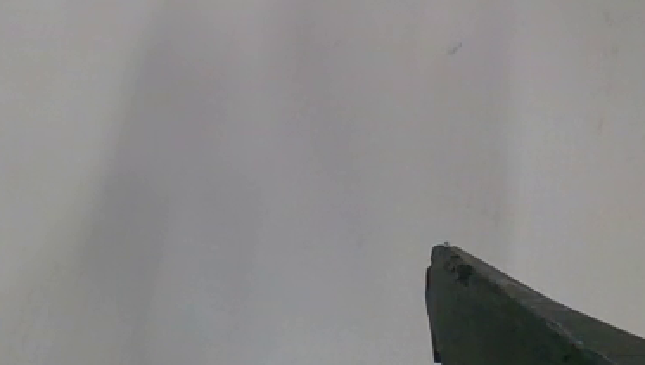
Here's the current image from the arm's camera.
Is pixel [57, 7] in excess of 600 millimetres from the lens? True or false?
False.
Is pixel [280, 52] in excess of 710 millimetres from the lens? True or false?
False.
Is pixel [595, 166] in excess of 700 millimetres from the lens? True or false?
False.
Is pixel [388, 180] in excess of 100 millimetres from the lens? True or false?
True.
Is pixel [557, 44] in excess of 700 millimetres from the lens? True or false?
False.
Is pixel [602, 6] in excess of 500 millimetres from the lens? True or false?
False.
